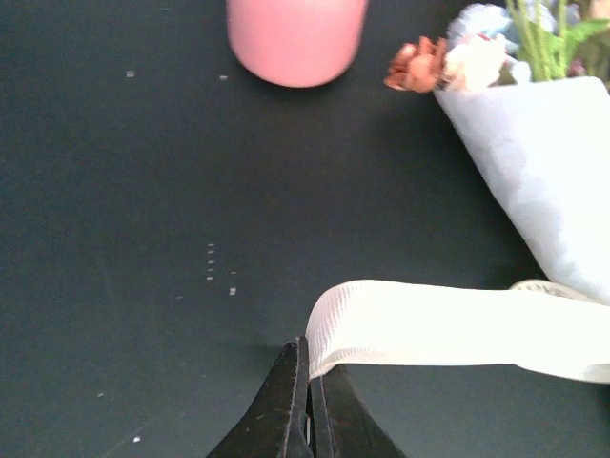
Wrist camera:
how much farther is pixel 450,221 compared to pixel 268,390
255 mm
Please compute the straight-line distance between pixel 450,221 and pixel 537,69.
150 mm
is pixel 324,45 closer than 600 mm to the camera
yes
is pixel 542,200 behind pixel 537,69 depth-wise
no
